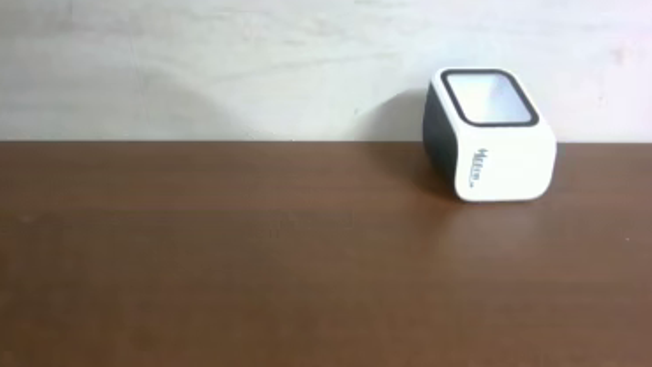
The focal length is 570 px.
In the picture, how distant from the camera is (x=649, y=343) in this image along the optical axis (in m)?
0.39

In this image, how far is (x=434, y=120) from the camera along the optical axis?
1.929ft

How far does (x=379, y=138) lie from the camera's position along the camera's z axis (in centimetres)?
65.7

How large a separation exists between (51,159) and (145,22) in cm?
16.9

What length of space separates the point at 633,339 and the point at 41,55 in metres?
0.57

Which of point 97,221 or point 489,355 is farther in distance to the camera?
point 97,221

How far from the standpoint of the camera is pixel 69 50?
56.4cm

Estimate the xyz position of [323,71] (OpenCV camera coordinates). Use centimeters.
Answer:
(-0.6, -11.6, 61.3)

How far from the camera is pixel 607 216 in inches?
21.28

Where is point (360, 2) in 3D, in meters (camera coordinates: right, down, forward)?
(0.031, -0.178, 0.588)

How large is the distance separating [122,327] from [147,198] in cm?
17.3

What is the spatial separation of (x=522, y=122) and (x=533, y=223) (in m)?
0.09

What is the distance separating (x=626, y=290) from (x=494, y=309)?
10.7cm

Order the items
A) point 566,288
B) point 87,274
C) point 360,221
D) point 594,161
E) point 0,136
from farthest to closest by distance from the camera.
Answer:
1. point 594,161
2. point 0,136
3. point 360,221
4. point 566,288
5. point 87,274

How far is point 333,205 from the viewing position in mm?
519

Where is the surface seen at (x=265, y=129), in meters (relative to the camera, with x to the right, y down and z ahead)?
(-0.069, -0.059, 0.634)

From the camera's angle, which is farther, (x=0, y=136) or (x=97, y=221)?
(x=0, y=136)

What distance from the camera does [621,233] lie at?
51.3 cm

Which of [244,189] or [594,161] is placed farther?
[594,161]

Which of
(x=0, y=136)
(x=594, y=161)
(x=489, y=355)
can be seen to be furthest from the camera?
(x=594, y=161)

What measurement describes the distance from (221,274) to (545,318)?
224mm

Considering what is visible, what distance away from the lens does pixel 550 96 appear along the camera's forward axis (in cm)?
66.4

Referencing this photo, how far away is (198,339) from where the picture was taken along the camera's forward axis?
0.35m
